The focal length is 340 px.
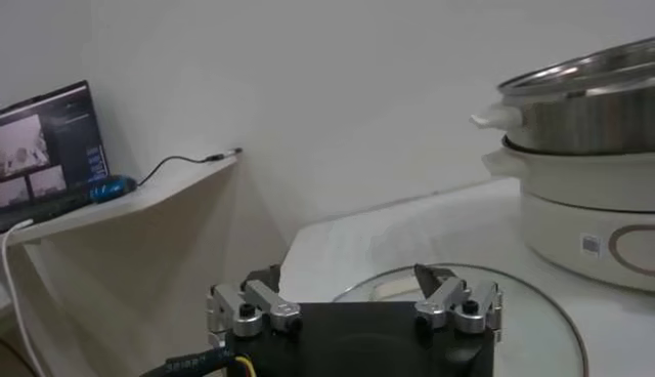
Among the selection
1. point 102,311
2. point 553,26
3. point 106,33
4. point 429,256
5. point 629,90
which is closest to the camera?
point 629,90

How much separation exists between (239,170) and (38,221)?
0.379 metres

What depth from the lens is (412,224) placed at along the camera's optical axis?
25.21 inches

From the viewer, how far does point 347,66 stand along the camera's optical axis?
0.704 metres

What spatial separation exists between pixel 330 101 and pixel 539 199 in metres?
0.463

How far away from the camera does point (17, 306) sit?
0.731m

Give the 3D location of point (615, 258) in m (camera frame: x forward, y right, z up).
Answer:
(0.328, 0.281, -0.066)

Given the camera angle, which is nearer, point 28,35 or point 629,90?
point 629,90

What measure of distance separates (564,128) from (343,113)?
1.523 feet

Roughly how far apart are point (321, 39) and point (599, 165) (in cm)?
55.2

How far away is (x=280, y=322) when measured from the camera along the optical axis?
0.519ft

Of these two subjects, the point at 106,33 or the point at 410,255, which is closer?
the point at 410,255

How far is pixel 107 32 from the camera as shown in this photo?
0.749 meters

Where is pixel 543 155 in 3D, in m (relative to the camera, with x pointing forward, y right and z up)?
(0.355, 0.227, 0.039)

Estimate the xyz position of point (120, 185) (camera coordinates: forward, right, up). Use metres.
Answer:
(0.564, -0.356, 0.010)

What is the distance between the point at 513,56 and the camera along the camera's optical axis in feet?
2.157

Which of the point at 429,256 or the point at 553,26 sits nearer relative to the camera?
the point at 429,256

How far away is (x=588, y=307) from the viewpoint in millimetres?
331

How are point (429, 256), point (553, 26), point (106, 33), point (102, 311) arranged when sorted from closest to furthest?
1. point (429, 256)
2. point (553, 26)
3. point (106, 33)
4. point (102, 311)

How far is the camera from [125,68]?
0.767 metres

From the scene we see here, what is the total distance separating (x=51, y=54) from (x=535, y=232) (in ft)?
3.448

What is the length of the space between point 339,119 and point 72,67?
0.644 m

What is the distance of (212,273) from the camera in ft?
2.902
